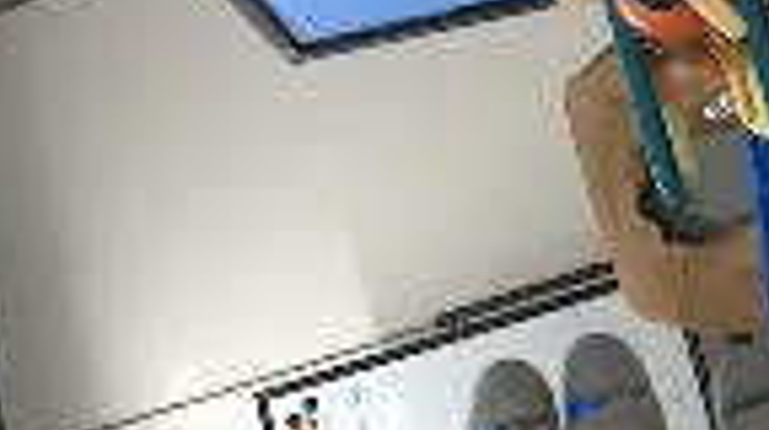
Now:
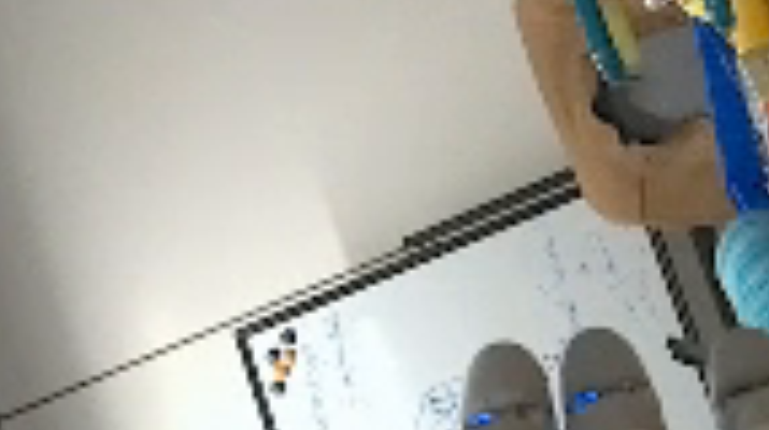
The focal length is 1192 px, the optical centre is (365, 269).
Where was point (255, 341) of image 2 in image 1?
[276, 404]
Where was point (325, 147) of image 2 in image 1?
[362, 218]
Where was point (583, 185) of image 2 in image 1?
[621, 278]
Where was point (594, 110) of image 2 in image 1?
[638, 206]
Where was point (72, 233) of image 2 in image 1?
[101, 278]
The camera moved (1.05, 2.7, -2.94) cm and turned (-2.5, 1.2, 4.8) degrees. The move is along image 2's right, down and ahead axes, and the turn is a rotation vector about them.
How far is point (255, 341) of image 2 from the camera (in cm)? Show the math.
Same point in image 1: (276, 404)
Lens distortion: small, but non-square pixels can throw off triangulation
Estimated depth ≈ 220.6 cm
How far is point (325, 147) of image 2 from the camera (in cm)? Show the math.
Same point in image 1: (362, 218)
Lens distortion: small, but non-square pixels can throw off triangulation
Estimated depth ≈ 238.9 cm
